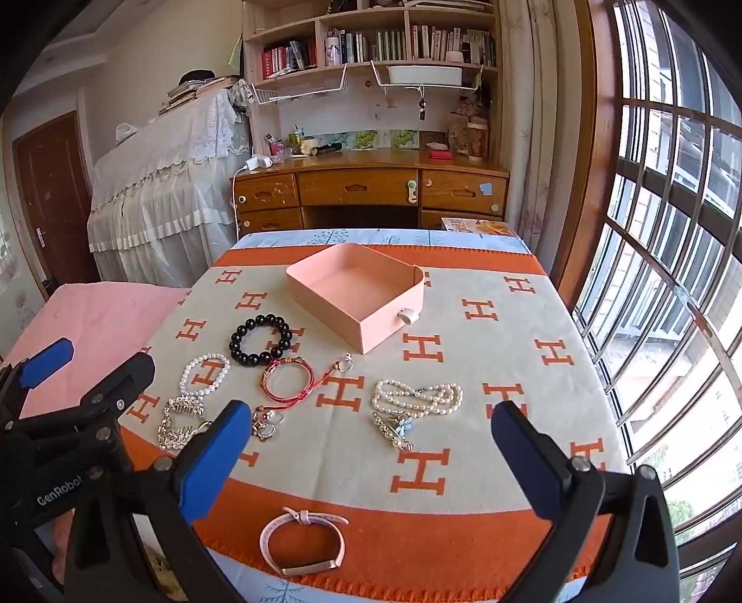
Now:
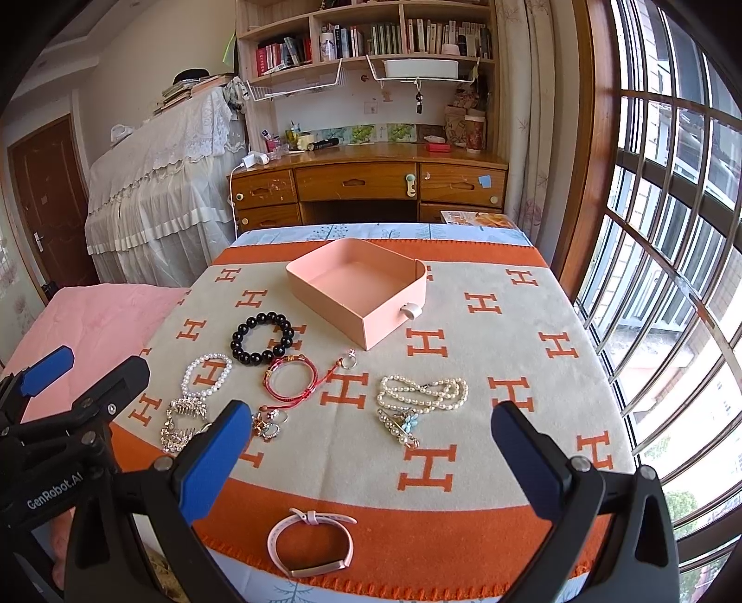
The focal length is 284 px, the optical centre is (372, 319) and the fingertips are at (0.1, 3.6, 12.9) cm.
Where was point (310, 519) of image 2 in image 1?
[303, 518]
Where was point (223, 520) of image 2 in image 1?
[220, 519]
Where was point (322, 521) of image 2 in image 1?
[315, 521]
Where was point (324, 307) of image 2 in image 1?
[323, 311]
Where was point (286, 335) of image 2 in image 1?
[284, 337]
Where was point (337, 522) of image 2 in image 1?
[330, 523]
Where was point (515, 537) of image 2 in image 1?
[506, 542]
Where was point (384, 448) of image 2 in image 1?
[378, 451]
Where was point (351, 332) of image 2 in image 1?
[348, 336]
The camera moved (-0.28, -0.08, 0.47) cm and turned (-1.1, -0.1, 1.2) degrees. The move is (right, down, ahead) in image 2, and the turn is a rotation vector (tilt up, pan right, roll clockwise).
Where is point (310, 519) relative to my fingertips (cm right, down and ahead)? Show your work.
In image 1: (303, 518)
Lens distortion: too large to triangulate
Depth by eye ≈ 17.8 cm
Right of the camera ≈ -4.8 cm
Down from the camera ≈ 15.6 cm
Offset = (right, down, depth) − fingertips = (-4.8, 15.6, 17.8) − (0.1, 3.6, 12.9) = (-4.9, 12.0, 4.9) cm
Would closing now pinch that exact spot? no
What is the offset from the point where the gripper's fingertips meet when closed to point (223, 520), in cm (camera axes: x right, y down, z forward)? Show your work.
In image 1: (220, 519)
Lens distortion: too large to triangulate
Depth by eye ≈ 18.0 cm
Right of the camera ≈ -13.3 cm
Down from the camera ≈ 18.0 cm
Offset = (right, down, depth) − fingertips = (-13.3, 18.0, 18.0) − (0.1, 3.6, 12.9) = (-13.4, 14.4, 5.1) cm
Would closing now pinch that exact spot? no
